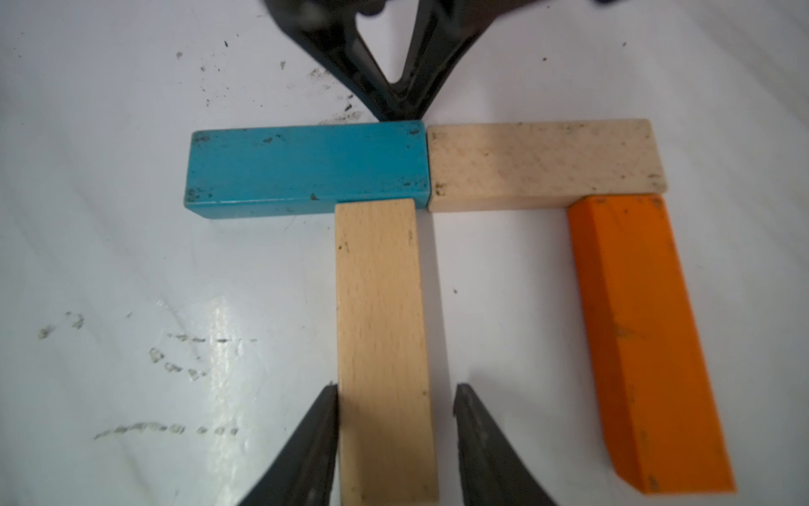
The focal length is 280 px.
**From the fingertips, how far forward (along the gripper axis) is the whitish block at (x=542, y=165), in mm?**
46mm forward.

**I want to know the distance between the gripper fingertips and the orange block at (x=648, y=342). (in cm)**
The orange block at (x=648, y=342) is 8.6cm away.

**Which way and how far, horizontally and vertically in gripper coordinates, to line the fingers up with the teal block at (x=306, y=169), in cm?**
Move the gripper 3.3cm to the left and 6.4cm up.

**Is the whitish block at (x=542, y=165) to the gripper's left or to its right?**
Right for the whitish block at (x=542, y=165).

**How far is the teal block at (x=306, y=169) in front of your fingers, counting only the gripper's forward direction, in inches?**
Around 1.6in forward.

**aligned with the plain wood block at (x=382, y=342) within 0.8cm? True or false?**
false

